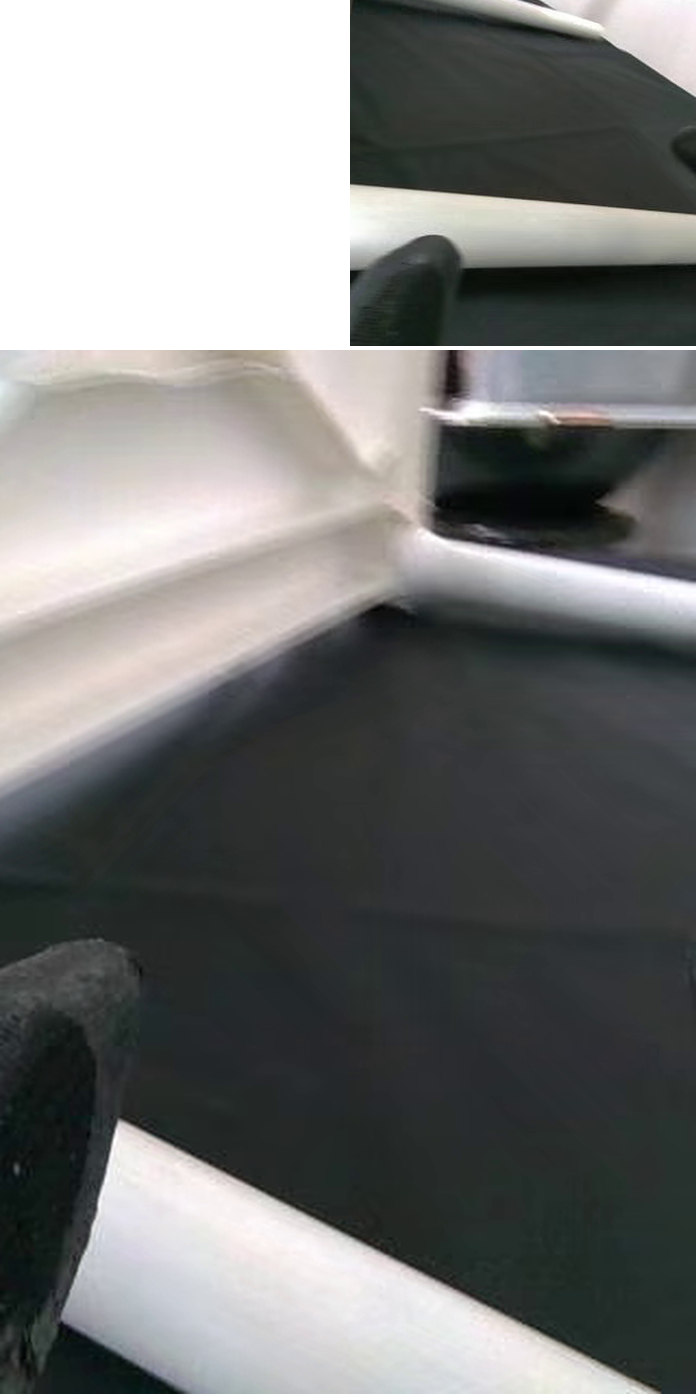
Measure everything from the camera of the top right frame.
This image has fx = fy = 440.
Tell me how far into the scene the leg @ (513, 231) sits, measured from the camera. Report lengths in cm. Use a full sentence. The z-distance from the camera to the leg @ (513, 231) is 19.7 centimeters.
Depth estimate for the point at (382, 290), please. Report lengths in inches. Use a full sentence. The distance between the lens and the point at (382, 290) is 2.9 inches.
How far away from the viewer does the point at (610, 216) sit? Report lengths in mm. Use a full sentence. Relative to the camera, the point at (610, 216) sits at a depth of 217 millimeters.
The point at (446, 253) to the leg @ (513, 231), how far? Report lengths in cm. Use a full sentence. The distance from the point at (446, 253) to the leg @ (513, 231) is 10.3 centimeters.
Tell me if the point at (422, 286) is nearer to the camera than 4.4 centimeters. no
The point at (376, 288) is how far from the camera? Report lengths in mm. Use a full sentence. The estimated depth of the point at (376, 288) from the camera is 74 millimeters.
